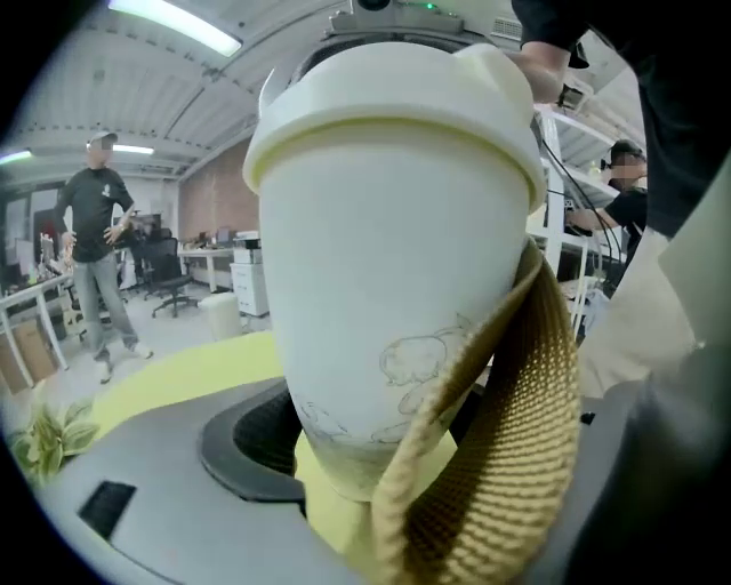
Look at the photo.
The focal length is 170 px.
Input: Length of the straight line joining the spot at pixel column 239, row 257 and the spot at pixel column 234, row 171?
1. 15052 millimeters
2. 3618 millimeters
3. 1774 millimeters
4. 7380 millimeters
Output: 3
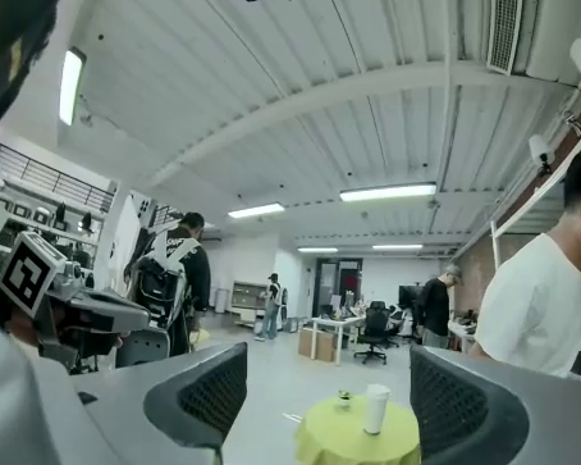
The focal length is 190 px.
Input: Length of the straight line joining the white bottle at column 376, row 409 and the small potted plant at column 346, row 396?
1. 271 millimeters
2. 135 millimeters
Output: 1
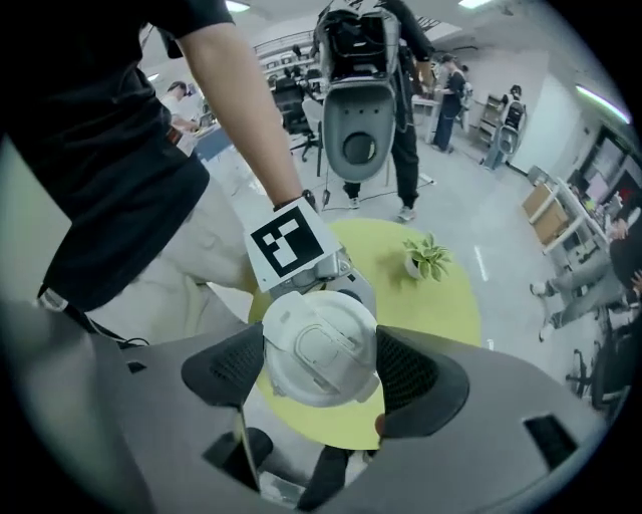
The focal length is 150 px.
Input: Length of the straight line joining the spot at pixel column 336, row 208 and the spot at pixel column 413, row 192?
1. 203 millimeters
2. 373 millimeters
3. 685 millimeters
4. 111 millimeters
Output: 3
